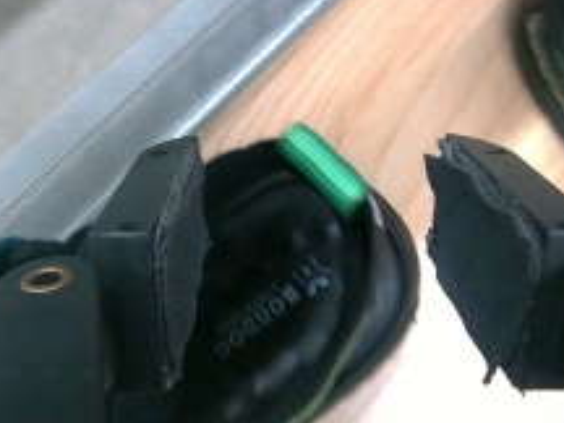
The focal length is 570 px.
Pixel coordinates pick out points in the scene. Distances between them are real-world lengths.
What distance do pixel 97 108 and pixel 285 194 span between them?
0.308ft

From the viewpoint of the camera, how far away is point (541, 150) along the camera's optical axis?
20.8cm

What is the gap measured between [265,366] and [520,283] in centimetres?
6.2

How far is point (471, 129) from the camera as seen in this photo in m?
0.208

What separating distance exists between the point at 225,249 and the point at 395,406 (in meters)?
0.092

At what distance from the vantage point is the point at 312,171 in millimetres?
151

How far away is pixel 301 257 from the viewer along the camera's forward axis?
5.32 inches

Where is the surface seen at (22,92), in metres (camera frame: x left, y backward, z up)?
(0.094, -0.204, 0.043)

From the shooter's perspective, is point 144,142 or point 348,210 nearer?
point 348,210

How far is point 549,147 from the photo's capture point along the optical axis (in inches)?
8.20

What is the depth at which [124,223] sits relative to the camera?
79 mm

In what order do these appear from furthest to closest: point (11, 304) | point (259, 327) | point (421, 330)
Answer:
1. point (421, 330)
2. point (259, 327)
3. point (11, 304)

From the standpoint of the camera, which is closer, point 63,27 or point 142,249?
point 142,249

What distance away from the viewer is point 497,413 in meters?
0.188

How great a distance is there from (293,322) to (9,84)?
5.76 inches

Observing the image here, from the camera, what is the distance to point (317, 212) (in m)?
0.144

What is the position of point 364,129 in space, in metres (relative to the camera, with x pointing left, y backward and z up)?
(-0.030, -0.207, 0.030)

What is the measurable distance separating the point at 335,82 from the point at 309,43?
0.061ft

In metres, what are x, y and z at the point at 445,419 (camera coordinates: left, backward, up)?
(-0.053, -0.187, -0.068)

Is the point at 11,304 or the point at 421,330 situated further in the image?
the point at 421,330

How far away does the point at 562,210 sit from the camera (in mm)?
82

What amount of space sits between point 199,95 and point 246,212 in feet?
0.265

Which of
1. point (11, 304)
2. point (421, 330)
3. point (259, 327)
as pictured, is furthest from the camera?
point (421, 330)
